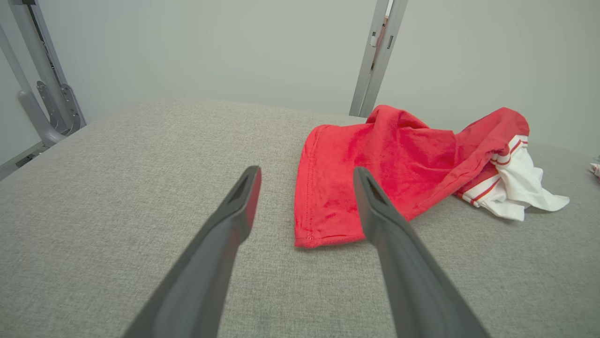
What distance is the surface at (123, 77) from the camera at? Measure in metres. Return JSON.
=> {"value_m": 0.730}
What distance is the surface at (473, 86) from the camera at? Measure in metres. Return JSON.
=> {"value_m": 0.706}
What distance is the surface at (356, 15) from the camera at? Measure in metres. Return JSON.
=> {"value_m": 0.612}
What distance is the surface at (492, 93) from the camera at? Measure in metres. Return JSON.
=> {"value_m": 0.716}
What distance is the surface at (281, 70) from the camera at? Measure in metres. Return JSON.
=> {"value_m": 0.703}
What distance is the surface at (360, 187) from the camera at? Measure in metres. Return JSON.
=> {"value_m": 0.094}
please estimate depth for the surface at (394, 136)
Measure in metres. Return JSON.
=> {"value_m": 0.296}
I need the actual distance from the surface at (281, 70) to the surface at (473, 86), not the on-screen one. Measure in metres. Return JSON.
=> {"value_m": 0.607}
